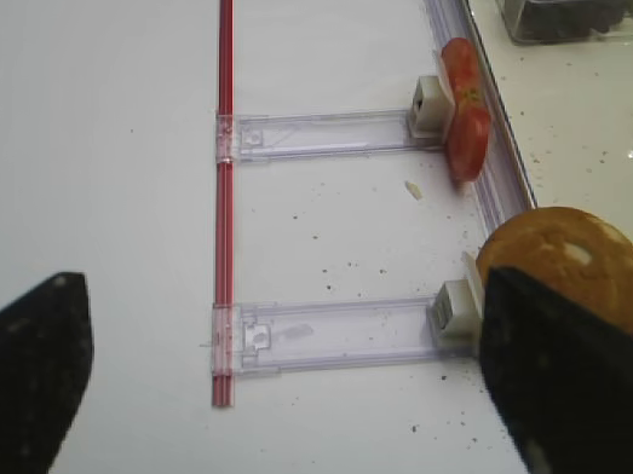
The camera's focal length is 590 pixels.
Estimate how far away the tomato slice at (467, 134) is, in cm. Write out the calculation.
Real size ≈ 4.5 cm
Endpoints: (462, 182), (471, 108)
Apparent size = sqrt((471 - 462)^2 + (182 - 108)^2) = 75 px
Depth = focal length * real size / apparent size = 590 * 4.5 / 75 = 35.4 cm
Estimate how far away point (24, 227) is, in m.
0.378
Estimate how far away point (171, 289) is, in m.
0.352
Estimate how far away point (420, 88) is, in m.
0.378
